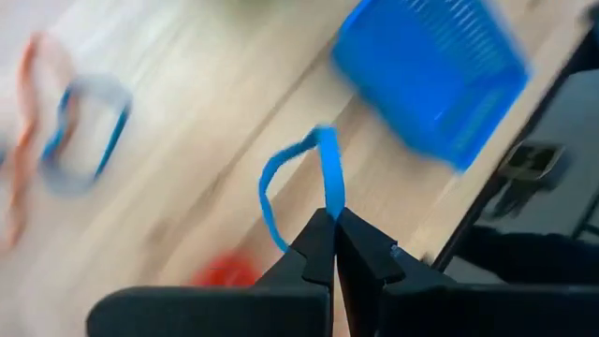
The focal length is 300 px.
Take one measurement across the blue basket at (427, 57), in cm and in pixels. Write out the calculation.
True size ≈ 11.5 cm
Opposite edges: (381, 114), (491, 16)
Size in the image = √((491 − 381)² + (114 − 16)²) = 147 px
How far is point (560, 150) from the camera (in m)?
0.296
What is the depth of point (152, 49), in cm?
20.8
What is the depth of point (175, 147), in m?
0.220
